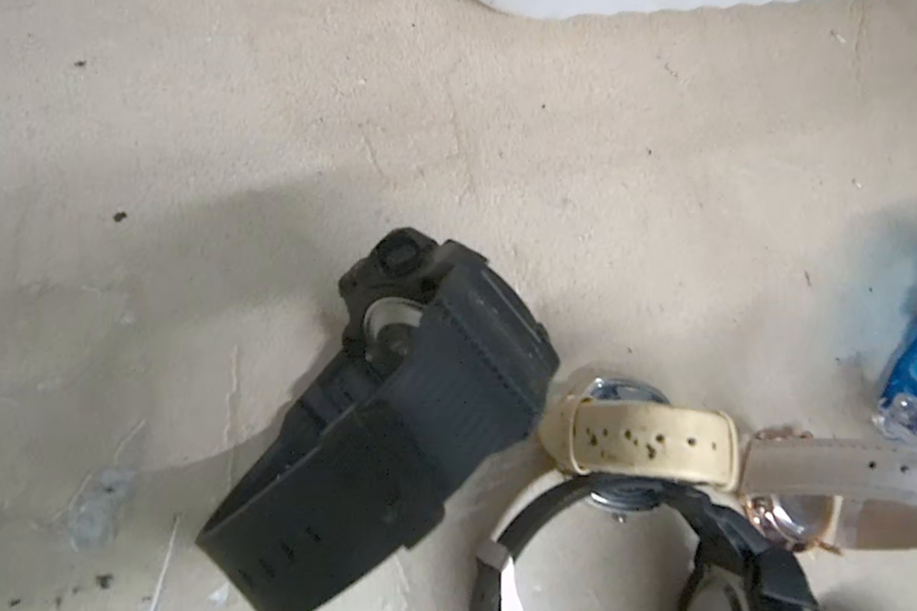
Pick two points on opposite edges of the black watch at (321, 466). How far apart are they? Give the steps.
Physical span ≈ 7.4 cm
Edges: (218, 566), (509, 286)
Span in pixels = sqrt((509 - 218)^2 + (566 - 286)^2) = 404 px
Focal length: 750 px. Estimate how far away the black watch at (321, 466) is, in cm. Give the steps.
Distance = focal length * physical span / span in pixels = 750 * 7.4 / 404 = 13.7 cm
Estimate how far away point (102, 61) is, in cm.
19.2
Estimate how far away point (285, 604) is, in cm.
13.6
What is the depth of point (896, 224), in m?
0.266
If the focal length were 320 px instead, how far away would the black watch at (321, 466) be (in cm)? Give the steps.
Distance = focal length * physical span / span in pixels = 320 * 7.4 / 404 = 5.9 cm
